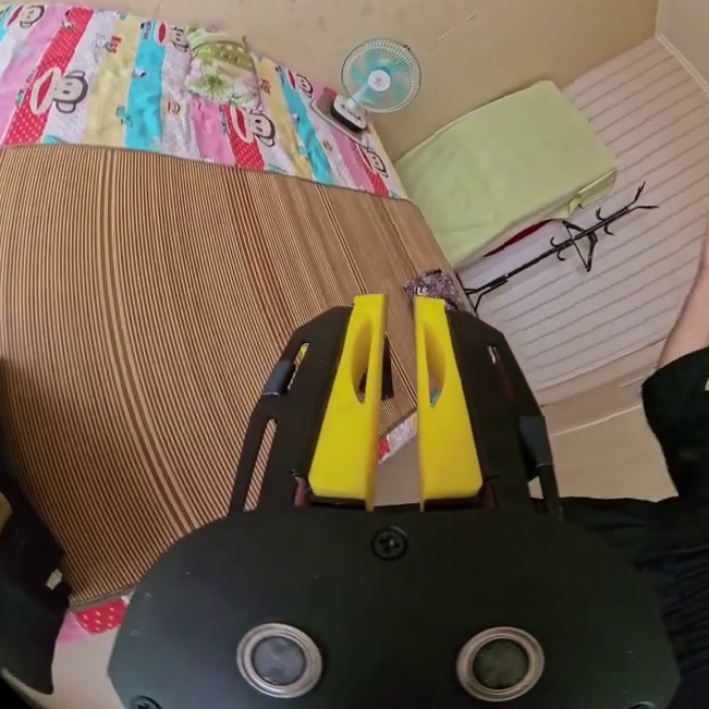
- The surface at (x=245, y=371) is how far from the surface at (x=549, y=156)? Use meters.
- 2.53 m
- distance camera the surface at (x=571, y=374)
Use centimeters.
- 244 cm
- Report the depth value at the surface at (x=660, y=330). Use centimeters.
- 181 cm
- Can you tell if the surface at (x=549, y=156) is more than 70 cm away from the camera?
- Yes
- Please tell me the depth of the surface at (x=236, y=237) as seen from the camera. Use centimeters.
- 73 cm
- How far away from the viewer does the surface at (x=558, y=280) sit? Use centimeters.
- 227 cm
